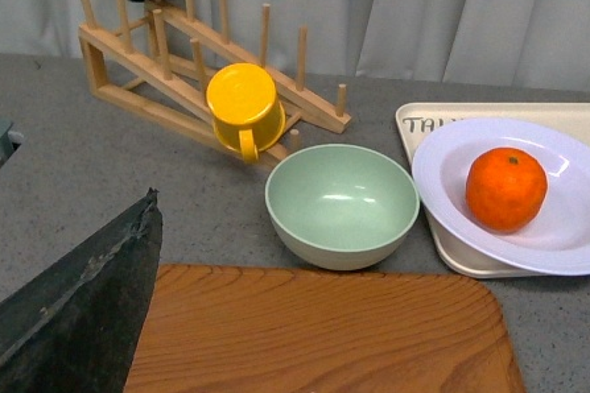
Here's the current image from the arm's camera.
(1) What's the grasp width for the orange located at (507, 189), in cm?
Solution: 7.1 centimeters
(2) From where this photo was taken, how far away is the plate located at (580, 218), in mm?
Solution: 528 millimeters
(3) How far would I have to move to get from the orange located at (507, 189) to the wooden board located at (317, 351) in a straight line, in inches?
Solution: 8.5 inches
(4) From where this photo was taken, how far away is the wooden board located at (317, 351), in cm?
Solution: 38.0 centimeters
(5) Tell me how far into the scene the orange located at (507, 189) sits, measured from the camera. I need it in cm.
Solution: 46.7 centimeters
